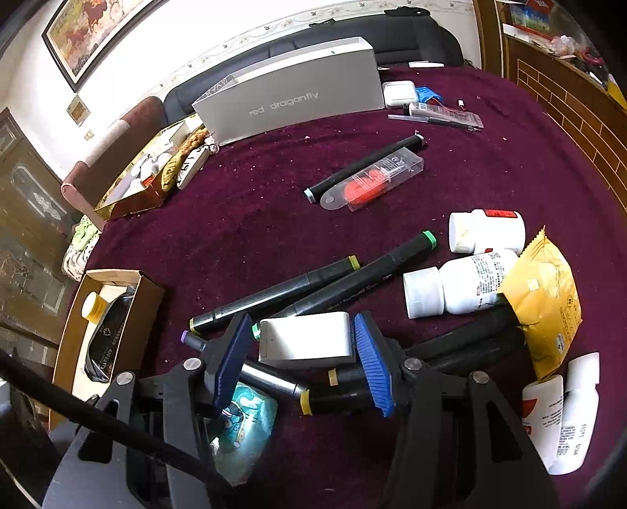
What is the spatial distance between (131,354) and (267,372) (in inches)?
5.79

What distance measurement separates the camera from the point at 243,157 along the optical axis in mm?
326

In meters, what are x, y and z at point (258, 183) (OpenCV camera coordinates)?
(-0.051, -0.088, 0.274)

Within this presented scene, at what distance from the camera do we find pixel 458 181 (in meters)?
0.18

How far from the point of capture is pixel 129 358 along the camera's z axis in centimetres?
17.2

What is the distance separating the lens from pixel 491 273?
0.347 feet

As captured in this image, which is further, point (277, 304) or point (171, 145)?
point (171, 145)

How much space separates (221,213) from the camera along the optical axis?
0.27 m

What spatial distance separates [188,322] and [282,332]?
0.415 ft

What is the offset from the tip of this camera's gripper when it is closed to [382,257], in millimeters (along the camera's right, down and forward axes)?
(54, -36, 29)

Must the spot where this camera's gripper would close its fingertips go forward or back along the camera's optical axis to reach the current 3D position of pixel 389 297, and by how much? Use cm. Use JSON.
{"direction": "forward", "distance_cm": 2.5}

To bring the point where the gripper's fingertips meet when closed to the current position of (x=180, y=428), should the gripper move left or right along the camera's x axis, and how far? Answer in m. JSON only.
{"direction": "left", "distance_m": 0.033}

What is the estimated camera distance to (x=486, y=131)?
203mm

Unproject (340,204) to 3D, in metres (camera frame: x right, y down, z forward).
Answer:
(0.034, -0.045, 0.201)

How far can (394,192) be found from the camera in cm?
20.1

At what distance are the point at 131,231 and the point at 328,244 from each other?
0.35 m

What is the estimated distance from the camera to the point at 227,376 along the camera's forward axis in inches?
2.99

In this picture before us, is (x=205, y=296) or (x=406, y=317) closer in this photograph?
(x=406, y=317)

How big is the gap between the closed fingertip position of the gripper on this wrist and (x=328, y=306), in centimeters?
3.2

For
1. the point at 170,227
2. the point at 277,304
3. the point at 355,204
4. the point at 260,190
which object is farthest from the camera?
the point at 170,227

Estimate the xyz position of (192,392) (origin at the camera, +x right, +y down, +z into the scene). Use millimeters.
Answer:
(-34, 43, 62)

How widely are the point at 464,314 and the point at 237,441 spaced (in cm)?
16.5

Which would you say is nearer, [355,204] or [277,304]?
[277,304]

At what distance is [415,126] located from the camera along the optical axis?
24.4 cm

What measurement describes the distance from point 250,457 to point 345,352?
0.319ft

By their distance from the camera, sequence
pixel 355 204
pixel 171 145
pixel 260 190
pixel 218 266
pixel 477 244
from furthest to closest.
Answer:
pixel 171 145 > pixel 260 190 > pixel 218 266 > pixel 355 204 > pixel 477 244

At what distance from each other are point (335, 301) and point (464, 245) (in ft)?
0.31
